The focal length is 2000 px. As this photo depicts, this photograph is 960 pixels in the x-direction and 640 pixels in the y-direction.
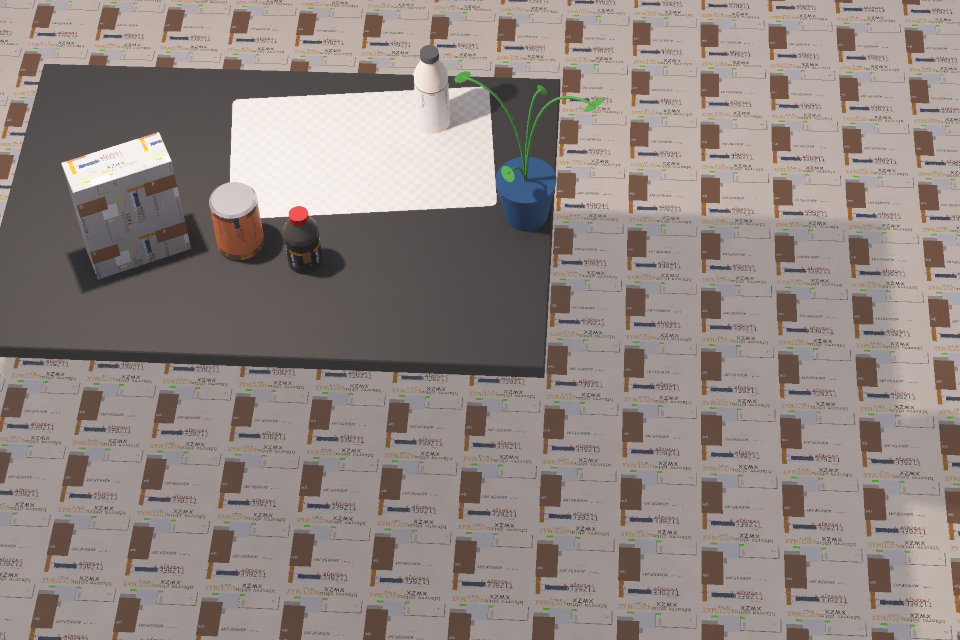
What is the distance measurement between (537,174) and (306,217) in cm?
36.9

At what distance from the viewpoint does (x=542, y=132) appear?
3291 millimetres

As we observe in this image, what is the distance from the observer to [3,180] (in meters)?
4.35

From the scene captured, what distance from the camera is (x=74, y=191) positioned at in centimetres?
296.2

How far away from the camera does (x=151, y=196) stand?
3034 mm

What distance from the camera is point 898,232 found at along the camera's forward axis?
4200 mm

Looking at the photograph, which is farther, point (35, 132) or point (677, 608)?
point (677, 608)

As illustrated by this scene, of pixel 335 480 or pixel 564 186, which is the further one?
pixel 564 186

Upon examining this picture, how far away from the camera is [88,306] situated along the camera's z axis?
3098 mm

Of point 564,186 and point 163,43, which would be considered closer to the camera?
point 564,186

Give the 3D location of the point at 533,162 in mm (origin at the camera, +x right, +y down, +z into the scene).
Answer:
(84, -247, 3138)

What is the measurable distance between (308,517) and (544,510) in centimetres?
45.0

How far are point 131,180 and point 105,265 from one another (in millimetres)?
183

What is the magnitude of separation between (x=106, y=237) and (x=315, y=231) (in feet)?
1.05

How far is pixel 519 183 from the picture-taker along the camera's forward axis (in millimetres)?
3113

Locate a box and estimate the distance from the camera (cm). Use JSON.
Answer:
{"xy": [127, 205], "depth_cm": 302.8}

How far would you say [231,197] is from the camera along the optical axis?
3079 mm

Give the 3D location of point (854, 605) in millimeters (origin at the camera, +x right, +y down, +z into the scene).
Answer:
(687, 524, 3676)
